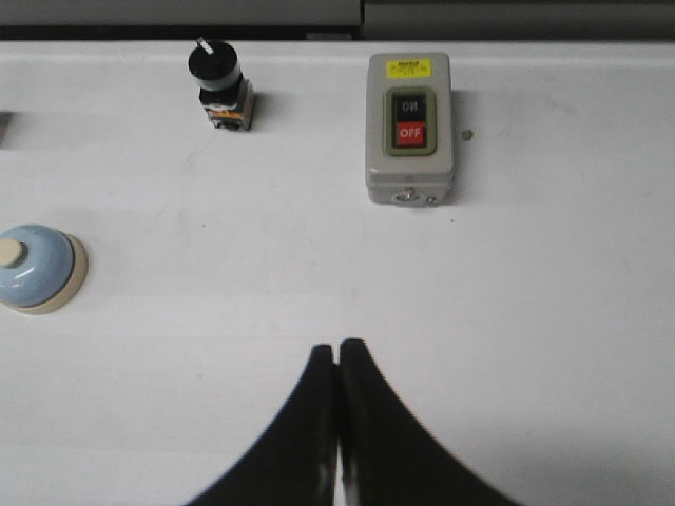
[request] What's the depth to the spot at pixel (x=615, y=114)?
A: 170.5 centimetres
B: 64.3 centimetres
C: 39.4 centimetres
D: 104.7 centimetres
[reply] C
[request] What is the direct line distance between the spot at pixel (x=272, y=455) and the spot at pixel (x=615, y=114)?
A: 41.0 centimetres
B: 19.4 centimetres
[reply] A
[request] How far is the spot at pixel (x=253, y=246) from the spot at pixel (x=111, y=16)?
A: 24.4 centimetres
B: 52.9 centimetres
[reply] A
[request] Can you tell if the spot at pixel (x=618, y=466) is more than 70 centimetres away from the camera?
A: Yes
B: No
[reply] B
